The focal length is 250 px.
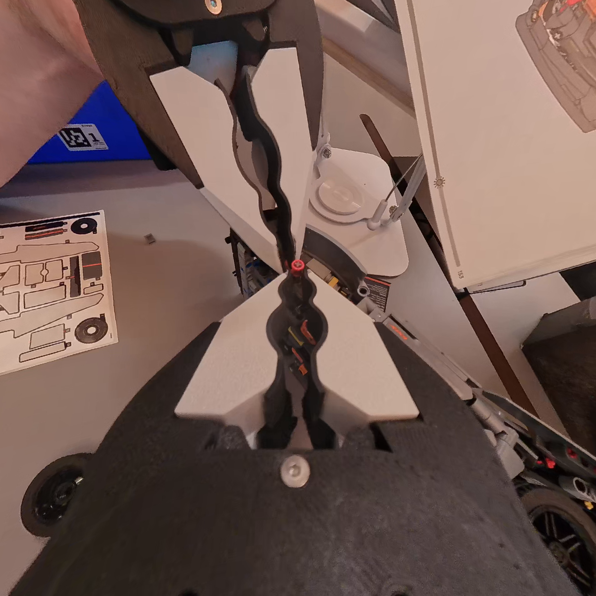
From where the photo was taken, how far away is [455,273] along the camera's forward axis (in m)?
0.16

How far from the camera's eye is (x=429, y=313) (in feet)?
0.93

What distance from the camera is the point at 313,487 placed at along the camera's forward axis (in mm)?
47

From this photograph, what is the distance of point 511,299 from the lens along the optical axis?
0.31m

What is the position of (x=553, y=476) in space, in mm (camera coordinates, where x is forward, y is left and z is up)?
(124, -126, -89)

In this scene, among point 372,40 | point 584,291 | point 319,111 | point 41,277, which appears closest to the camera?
point 319,111

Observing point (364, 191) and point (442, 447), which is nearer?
point (442, 447)

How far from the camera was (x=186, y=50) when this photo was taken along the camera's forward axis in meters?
0.10

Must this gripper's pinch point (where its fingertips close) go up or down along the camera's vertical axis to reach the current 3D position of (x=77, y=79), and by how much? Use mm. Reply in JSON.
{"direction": "up", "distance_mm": 130}

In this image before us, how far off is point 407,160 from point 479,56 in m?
0.32

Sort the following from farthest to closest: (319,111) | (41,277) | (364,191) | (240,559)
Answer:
(364,191) > (41,277) > (319,111) > (240,559)

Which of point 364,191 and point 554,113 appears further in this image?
point 364,191

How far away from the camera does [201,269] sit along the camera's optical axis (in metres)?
0.27

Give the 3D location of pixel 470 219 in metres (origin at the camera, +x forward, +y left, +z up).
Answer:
(0.147, -0.101, 0.046)

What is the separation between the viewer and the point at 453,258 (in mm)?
156

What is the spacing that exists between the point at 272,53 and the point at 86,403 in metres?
0.26

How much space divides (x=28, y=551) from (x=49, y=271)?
0.21 meters

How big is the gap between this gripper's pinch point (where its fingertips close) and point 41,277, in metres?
0.26

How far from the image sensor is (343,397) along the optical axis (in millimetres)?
68

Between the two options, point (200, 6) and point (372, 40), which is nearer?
point (200, 6)

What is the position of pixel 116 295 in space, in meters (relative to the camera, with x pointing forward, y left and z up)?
(0.239, 0.174, 0.002)

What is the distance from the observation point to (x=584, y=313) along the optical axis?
0.803ft

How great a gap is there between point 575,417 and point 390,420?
1.017 feet

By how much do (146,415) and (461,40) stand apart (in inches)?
7.92

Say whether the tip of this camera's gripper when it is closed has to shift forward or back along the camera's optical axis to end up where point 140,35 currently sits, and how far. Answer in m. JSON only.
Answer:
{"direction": "back", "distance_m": 0.064}

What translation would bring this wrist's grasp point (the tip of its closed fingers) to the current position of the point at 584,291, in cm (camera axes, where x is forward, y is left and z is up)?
(36.6, -59.4, 0.0)

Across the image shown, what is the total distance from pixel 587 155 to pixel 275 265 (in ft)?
0.57
